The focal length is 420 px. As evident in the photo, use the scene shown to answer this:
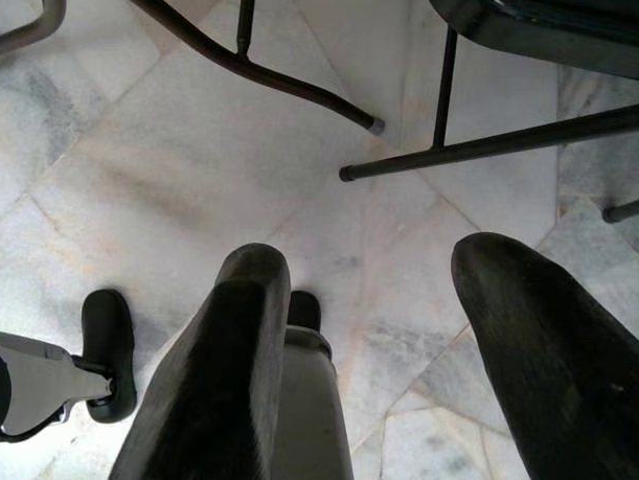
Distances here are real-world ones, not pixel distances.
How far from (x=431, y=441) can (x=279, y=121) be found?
21.39 inches

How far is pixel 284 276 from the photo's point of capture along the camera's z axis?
10.2cm

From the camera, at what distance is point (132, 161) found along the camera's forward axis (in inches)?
25.38

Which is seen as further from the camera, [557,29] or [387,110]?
[387,110]

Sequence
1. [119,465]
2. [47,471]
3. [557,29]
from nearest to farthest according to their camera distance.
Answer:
1. [119,465]
2. [557,29]
3. [47,471]

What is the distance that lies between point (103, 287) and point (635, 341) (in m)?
0.686

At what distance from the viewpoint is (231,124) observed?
2.129 ft

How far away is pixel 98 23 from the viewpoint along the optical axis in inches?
25.61

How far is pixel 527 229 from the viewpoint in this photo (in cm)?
66.0

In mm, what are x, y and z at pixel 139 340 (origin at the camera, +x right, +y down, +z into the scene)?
(-270, 151, 633)

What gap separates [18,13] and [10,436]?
0.625m

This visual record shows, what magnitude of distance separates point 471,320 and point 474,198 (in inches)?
23.75

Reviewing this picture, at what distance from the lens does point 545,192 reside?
2.178 ft

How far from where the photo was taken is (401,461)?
640mm

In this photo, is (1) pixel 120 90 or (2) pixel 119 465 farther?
(1) pixel 120 90

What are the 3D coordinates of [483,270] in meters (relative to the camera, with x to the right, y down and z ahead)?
(0.035, 0.007, 0.089)

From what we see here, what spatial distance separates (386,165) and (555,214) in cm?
30.7

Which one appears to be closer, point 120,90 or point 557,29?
point 557,29

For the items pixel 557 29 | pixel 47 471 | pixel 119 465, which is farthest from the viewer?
pixel 47 471

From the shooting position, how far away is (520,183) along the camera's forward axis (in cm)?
66.2

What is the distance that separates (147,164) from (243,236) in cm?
18.3

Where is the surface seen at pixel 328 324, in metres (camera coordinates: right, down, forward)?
(0.014, 0.130, 0.645)

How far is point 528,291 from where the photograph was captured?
0.240 ft
